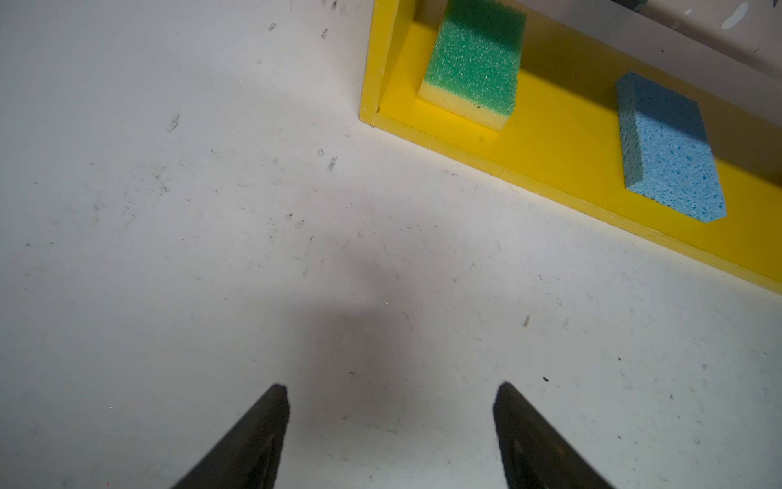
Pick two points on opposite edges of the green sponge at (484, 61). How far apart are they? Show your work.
Actual size ≈ 6.6 cm
Edges: (434, 45), (518, 72)
Apparent size = sqrt((518 - 434)^2 + (72 - 45)^2) = 88 px
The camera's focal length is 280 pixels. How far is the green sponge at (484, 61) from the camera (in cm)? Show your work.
Depth = focal length * actual size / apparent size = 280 * 6.6 / 88 = 21.0 cm
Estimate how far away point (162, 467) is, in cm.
11.7
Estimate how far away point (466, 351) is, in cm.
16.0
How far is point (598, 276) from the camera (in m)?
0.198
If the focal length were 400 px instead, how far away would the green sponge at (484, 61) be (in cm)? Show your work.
Depth = focal length * actual size / apparent size = 400 * 6.6 / 88 = 30.0 cm
